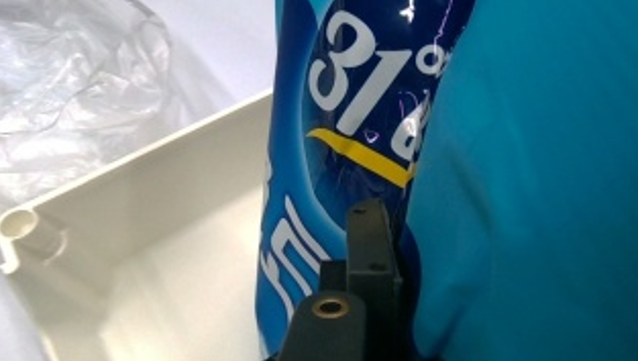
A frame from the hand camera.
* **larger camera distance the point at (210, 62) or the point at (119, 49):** point at (210, 62)
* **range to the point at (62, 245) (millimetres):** 247
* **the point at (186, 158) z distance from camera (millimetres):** 272
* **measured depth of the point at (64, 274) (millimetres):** 250
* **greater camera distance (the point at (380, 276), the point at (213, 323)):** point at (213, 323)
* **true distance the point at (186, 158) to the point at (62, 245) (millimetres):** 80
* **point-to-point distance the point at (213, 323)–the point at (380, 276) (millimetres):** 229
